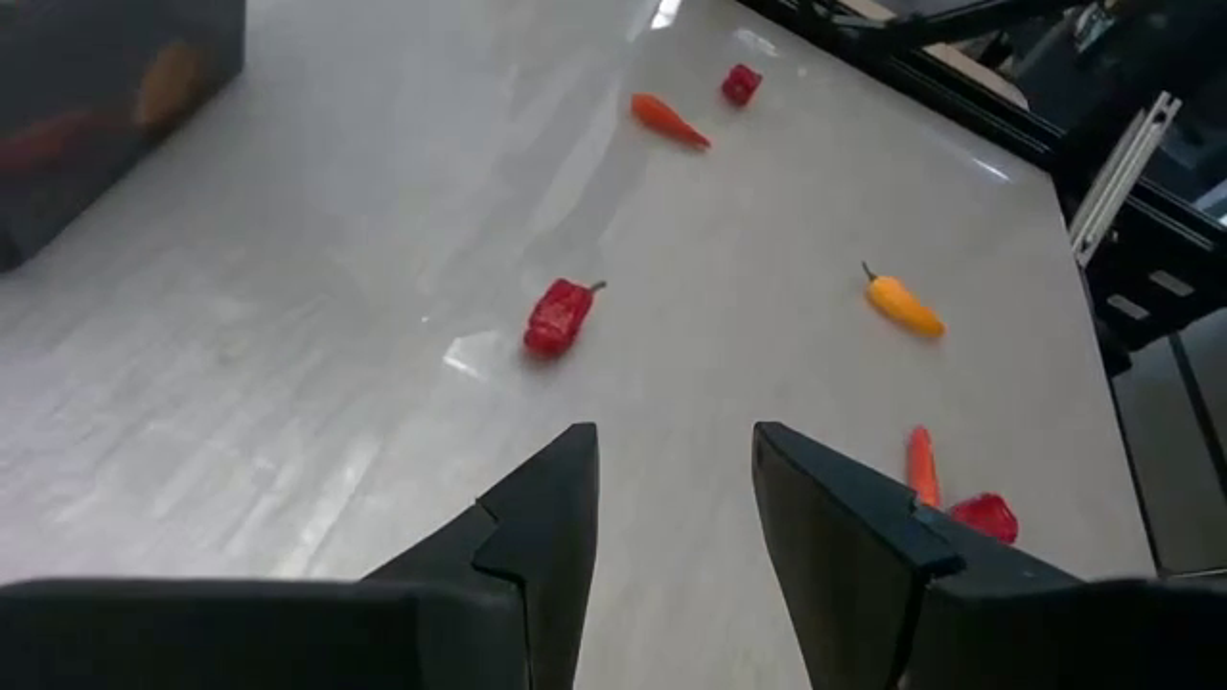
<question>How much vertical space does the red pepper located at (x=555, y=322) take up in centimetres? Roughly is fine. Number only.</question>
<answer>2</answer>
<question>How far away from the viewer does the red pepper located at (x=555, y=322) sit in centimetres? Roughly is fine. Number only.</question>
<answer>27</answer>
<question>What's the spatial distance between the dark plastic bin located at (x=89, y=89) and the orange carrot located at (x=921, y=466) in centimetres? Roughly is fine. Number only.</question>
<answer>38</answer>
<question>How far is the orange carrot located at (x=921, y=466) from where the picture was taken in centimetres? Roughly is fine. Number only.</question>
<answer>31</answer>
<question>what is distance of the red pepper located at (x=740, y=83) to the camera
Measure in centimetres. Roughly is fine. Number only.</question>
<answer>44</answer>
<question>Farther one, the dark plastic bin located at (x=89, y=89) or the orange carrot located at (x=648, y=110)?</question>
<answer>orange carrot</answer>
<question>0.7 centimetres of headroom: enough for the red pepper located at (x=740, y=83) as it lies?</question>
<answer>No</answer>
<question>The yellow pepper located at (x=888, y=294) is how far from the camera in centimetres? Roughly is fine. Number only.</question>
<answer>38</answer>
